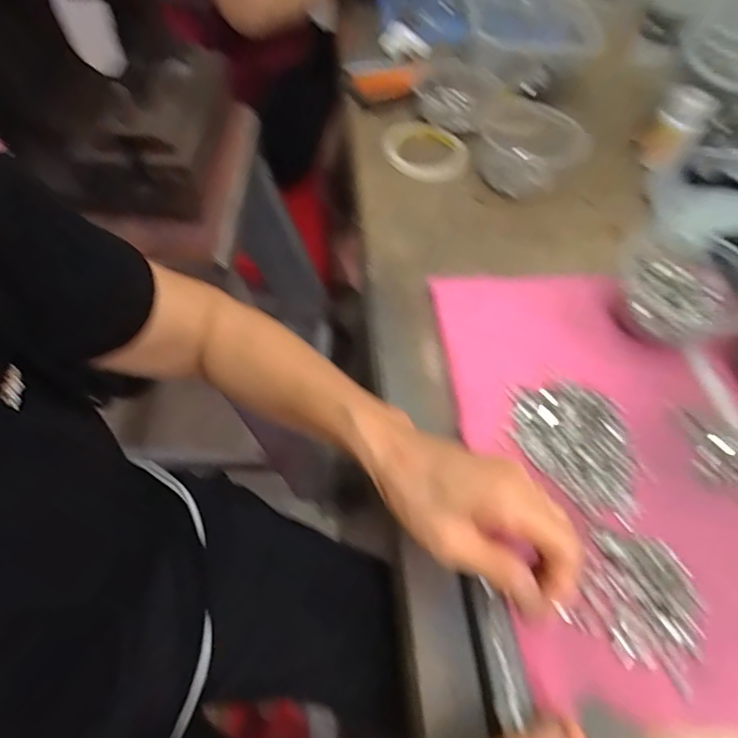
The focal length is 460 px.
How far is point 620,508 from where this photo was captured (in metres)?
0.34

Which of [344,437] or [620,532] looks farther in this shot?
[620,532]

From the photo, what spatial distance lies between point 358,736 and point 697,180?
99.6 centimetres

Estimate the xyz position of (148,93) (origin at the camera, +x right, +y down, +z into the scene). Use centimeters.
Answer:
(-24.4, -30.5, 51.3)

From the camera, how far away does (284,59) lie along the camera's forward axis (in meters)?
0.68

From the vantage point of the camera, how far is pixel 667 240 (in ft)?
1.58

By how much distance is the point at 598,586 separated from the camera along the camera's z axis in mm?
314

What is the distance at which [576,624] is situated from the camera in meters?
0.30

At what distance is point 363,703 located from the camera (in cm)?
42.1

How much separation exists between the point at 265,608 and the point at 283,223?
0.65 m

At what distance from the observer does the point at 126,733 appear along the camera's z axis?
0.33 metres

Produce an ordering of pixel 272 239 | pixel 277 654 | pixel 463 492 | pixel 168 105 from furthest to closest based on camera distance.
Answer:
pixel 272 239 > pixel 168 105 > pixel 277 654 > pixel 463 492

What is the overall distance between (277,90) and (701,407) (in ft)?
2.31

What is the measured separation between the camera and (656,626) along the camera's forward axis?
30.0 centimetres

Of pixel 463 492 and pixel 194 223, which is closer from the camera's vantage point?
pixel 463 492

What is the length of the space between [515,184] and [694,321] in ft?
0.83

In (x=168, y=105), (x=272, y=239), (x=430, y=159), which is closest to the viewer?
(x=168, y=105)

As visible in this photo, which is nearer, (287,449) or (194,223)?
(194,223)

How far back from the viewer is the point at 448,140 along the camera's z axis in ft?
1.93

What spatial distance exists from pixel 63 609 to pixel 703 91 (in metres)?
0.75

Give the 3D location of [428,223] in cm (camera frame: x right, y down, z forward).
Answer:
(6.3, -15.7, 49.7)

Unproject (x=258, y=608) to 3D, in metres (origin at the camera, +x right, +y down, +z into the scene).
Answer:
(-0.102, 0.220, 0.427)

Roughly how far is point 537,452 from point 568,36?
27.39 inches
